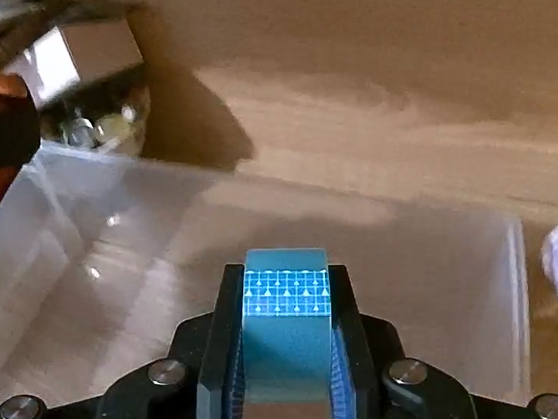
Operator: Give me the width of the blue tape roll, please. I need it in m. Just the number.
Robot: 0.018
